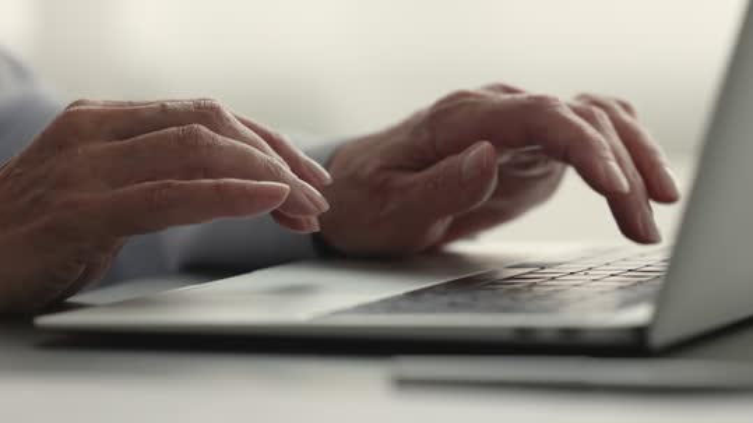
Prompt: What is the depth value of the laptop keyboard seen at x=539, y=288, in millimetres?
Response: It's 747 mm away.

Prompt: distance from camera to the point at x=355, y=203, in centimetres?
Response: About 95.5 cm from the camera.

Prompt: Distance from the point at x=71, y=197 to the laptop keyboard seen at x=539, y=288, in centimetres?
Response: Approximately 17.6 cm.

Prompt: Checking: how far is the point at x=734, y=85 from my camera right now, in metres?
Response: Its depth is about 0.606 m.

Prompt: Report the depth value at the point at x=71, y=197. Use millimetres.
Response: 754 mm from the camera.

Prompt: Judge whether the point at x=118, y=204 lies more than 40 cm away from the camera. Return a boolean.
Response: True

